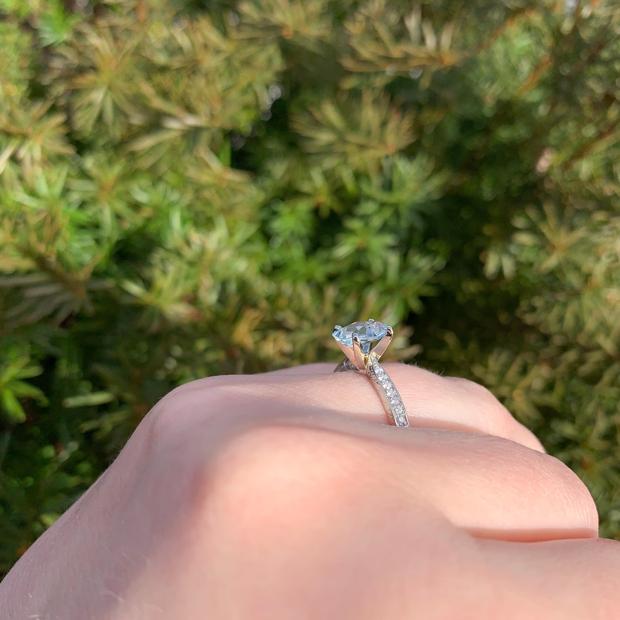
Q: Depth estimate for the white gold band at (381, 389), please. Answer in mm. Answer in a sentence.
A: The white gold band at (381, 389) lies at roughly 84 millimetres from the camera.
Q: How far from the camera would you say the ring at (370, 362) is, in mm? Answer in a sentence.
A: The ring at (370, 362) appears at a camera distance of 87 millimetres.
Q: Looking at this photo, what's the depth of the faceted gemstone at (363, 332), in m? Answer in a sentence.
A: The faceted gemstone at (363, 332) lies at roughly 0.088 metres from the camera.
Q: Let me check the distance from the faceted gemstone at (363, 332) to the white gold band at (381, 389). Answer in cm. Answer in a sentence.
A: The distance of the faceted gemstone at (363, 332) from the white gold band at (381, 389) is about 0.8 centimetres.
